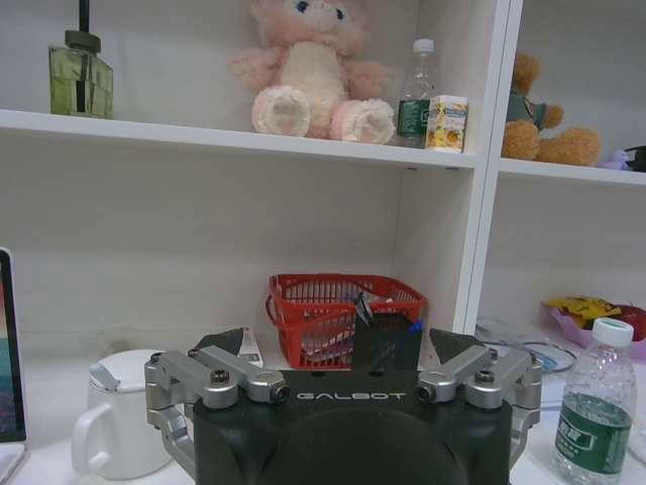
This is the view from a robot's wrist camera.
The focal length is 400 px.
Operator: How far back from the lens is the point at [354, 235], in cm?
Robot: 77.6 cm.
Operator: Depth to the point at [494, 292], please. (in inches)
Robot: 34.4 in.
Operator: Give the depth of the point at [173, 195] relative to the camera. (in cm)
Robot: 68.8 cm.
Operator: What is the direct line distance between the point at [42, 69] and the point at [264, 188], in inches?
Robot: 15.4 in.
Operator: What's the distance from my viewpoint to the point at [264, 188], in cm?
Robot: 72.0 cm.
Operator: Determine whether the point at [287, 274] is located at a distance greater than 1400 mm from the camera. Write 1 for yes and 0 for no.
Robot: 0
